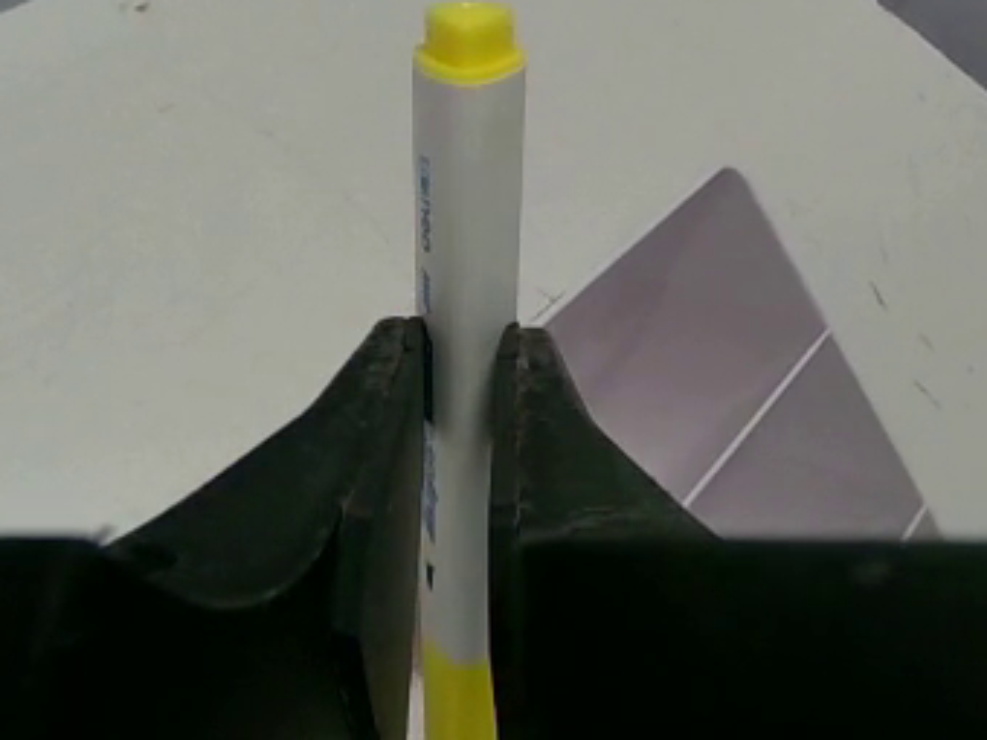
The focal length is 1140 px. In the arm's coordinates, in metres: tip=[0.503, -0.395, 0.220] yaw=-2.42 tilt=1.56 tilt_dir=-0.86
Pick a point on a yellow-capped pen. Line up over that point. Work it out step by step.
Yellow-capped pen: at (465, 65)
Where the gripper would land: (465, 351)
Gap right in the picture ≈ -0.012 m
Gap up in the picture ≈ 0.012 m
Picture right, in the arm's axes = (cos(yaw), sin(yaw)) = (cos(-2.42), sin(-2.42)) = (-0.751, -0.661)
Picture up, in the arm's axes = (-sin(yaw), cos(yaw)) = (0.661, -0.751)
Move = gap right × picture right + gap up × picture up = -0.012 × (-0.751, -0.661) + 0.012 × (0.661, -0.751) = (0.017, -0.001) m
Target = tip + move = (0.503, -0.395) + (0.017, -0.001) = (0.520, -0.396) m
Distance to move = √(0.017² + (-0.001)²) = 0.017 m
Already lined up (within 0.02 m)? 0.017 < 0.02, so yes
